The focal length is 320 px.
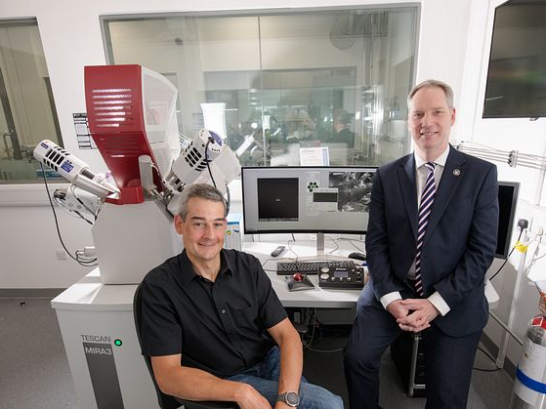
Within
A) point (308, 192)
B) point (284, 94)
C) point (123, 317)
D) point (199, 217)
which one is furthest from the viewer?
point (284, 94)

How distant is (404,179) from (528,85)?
2.73 feet

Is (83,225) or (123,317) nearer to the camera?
(123,317)

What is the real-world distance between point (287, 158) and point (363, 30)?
118 cm

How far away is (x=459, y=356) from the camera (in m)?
1.33

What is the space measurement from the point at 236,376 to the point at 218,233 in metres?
0.56

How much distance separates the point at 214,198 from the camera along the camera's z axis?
123 centimetres

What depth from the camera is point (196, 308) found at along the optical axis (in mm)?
1220

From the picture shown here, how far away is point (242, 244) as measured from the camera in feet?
7.20

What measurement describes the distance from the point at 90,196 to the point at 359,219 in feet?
4.62

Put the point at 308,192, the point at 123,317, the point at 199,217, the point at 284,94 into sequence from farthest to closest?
1. the point at 284,94
2. the point at 308,192
3. the point at 123,317
4. the point at 199,217

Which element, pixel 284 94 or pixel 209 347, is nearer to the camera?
pixel 209 347

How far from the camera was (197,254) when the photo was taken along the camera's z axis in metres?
1.22

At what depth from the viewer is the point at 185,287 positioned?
3.99ft

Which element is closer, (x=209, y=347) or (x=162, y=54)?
(x=209, y=347)

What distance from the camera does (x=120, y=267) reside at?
164 centimetres

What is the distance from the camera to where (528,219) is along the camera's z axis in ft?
5.27

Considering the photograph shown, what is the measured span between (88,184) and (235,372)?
1.05 m

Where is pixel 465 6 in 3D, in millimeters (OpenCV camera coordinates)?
(1395, -1435, 2240)

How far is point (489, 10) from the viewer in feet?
6.72

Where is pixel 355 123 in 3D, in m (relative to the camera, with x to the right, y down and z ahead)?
(0.69, -0.68, 2.67)

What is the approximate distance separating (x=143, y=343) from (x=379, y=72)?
248 centimetres

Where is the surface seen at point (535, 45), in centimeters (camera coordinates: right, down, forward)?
(126, -77, 146)
